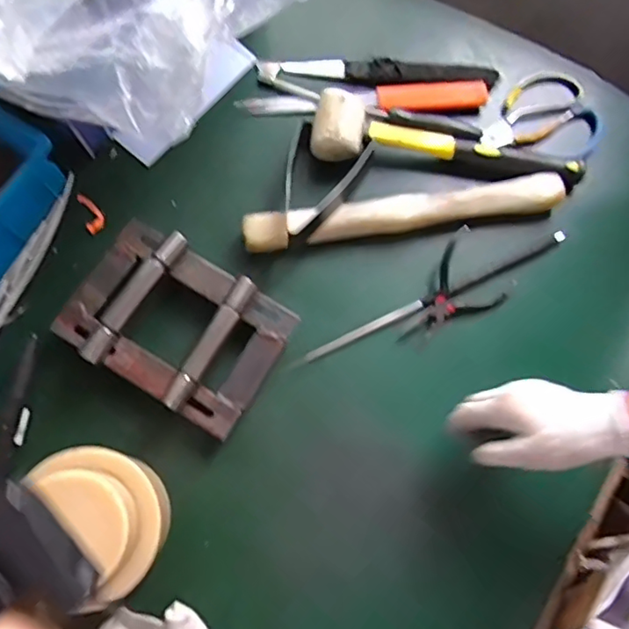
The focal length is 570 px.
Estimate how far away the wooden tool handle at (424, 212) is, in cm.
58.1
